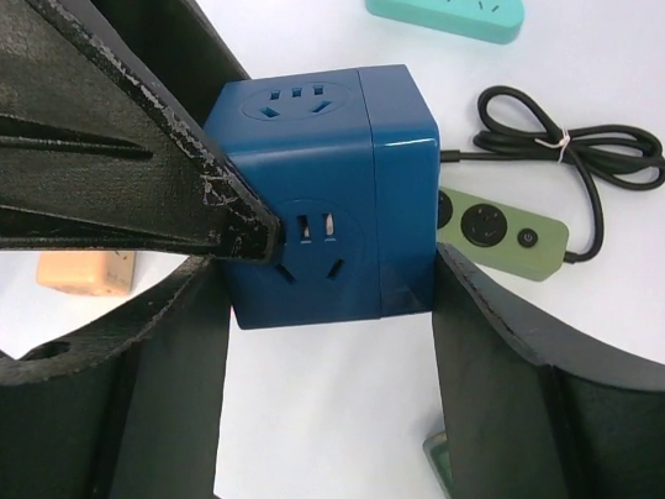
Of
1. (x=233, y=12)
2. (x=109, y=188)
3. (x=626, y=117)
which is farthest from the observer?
(x=233, y=12)

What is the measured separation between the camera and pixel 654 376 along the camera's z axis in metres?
0.064

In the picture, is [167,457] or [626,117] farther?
[626,117]

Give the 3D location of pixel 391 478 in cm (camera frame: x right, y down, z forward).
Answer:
(4.6, 17.9, 37.0)

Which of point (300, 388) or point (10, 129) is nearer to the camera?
point (10, 129)

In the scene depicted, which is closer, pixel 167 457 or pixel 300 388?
pixel 167 457

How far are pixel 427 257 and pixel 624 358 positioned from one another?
65 mm

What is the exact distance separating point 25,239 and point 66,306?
38.8cm

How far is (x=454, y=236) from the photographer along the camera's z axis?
0.410 m

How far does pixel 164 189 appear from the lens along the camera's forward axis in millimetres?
113

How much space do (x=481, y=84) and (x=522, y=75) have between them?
0.049m

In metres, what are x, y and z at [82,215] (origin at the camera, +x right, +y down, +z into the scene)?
(-0.059, -0.008, 0.113)

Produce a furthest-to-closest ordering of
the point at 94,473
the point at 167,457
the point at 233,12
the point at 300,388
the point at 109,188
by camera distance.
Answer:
the point at 233,12, the point at 300,388, the point at 109,188, the point at 167,457, the point at 94,473

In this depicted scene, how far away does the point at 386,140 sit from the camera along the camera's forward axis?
11.5cm

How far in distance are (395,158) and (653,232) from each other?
0.431 m

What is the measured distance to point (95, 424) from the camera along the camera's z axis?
66mm

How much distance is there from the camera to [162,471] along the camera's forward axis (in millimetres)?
88

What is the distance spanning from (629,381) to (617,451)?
0.038ft

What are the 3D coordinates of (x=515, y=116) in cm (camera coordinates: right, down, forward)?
(18.1, -13.2, 48.3)

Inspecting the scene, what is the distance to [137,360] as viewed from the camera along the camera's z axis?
7.7cm

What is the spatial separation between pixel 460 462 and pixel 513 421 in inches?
1.47

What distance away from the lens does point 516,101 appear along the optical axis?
48.9 centimetres

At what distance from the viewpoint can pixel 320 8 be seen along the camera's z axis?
1.910 ft
